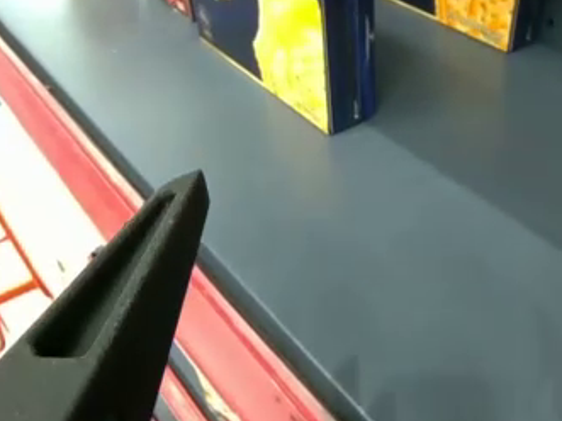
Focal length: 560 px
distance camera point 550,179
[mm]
I'd say 299 millimetres.

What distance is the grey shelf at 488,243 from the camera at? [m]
It's about 0.273 metres away.

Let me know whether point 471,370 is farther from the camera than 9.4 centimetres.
yes

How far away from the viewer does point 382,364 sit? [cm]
I'd say 23.6 centimetres.

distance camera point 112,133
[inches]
Approximately 14.9 inches.

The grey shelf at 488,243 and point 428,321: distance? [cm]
Estimated: 5.8 centimetres.

